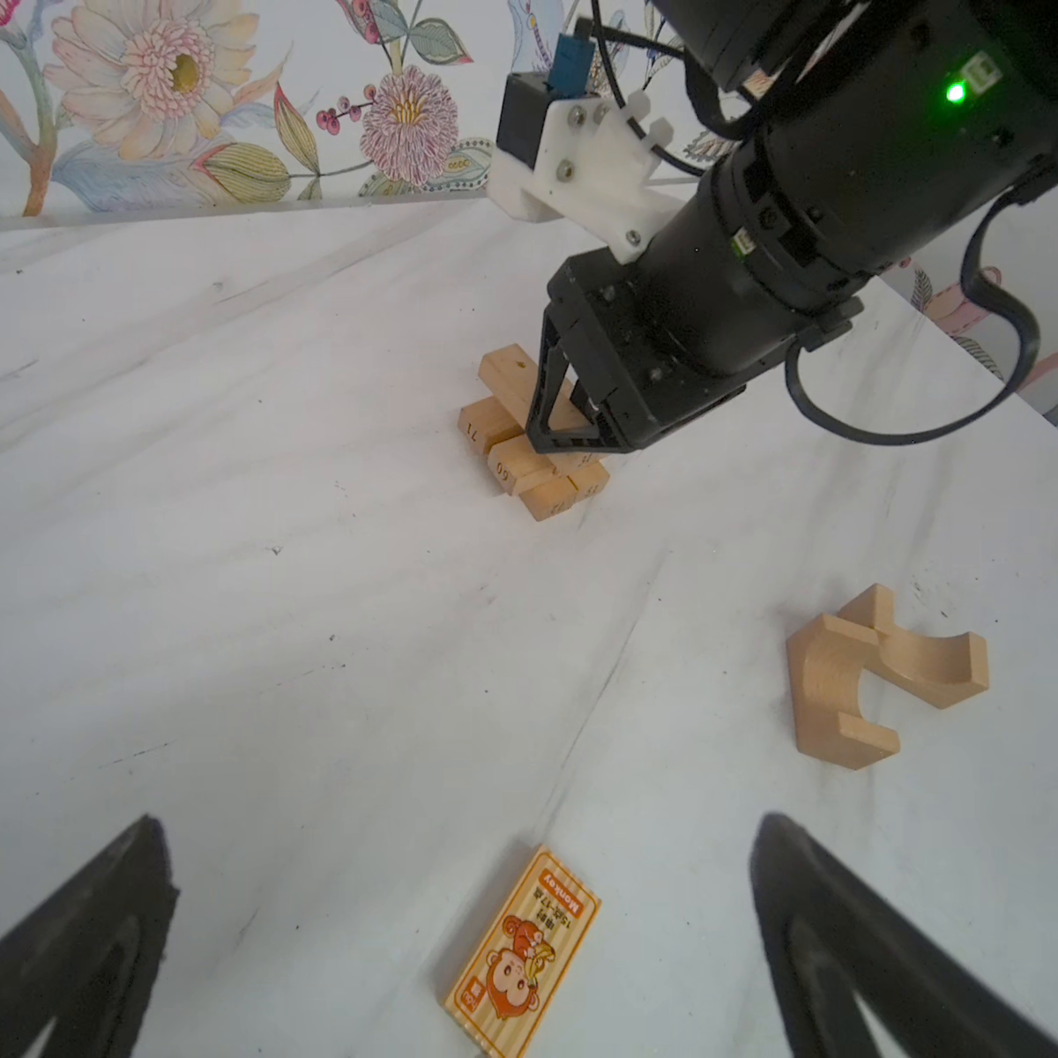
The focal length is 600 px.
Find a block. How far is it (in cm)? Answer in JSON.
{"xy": [498, 1001], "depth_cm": 19.9}
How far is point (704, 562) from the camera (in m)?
0.341
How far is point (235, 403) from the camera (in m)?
0.343
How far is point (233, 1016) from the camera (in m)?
0.195
